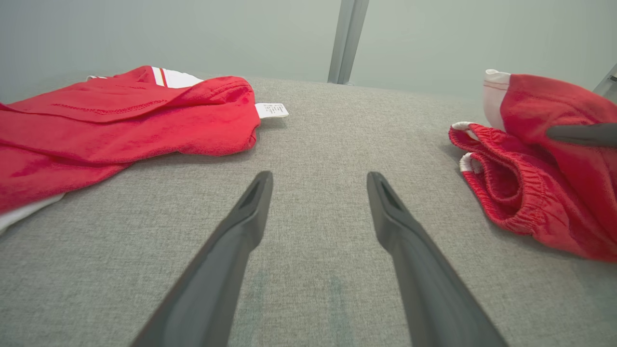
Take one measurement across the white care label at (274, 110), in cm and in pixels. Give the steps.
Real size ≈ 3.1 cm
Edge pixels: (257, 110), (286, 110)
Size in pixels = 286 - 257 = 29 px
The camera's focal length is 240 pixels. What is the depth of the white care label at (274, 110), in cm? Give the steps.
Distance = focal length * real size / size in pixels = 240 * 3.1 / 29 = 25.7 cm
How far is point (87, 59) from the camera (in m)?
0.601
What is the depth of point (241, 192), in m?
0.189
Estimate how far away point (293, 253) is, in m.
0.159
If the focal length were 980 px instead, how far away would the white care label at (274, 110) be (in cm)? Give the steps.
Distance = focal length * real size / size in pixels = 980 * 3.1 / 29 = 104.8 cm
